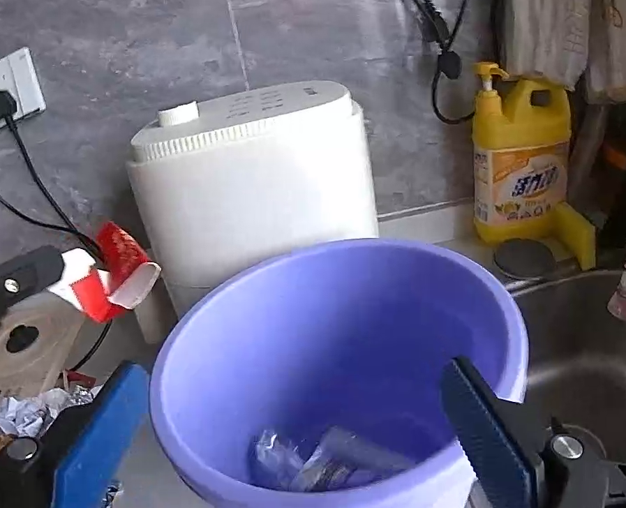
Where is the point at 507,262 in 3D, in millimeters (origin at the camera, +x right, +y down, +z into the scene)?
(245, 12, 504)

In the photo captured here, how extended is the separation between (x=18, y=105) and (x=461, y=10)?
576mm

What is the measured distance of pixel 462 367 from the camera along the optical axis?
0.344 ft

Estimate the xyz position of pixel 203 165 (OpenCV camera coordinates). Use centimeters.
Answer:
(-7.6, -6.2, 28.6)

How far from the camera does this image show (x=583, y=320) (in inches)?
19.32

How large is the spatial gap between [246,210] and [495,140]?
0.333 meters

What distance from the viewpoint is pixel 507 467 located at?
7.4 cm

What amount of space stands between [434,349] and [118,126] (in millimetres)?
438

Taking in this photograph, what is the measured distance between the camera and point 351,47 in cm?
47.3

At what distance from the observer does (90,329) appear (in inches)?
21.17

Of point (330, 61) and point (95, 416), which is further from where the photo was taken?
point (330, 61)

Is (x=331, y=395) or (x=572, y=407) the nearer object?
(x=331, y=395)

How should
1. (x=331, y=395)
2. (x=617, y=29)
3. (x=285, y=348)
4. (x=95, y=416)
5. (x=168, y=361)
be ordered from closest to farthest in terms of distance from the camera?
(x=95, y=416) → (x=168, y=361) → (x=285, y=348) → (x=331, y=395) → (x=617, y=29)

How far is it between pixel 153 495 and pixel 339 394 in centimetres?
18.4

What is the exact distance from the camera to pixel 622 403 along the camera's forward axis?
17.23 inches

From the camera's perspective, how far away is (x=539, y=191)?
50.4 centimetres

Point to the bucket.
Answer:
[343, 316]

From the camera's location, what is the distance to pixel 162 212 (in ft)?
1.010
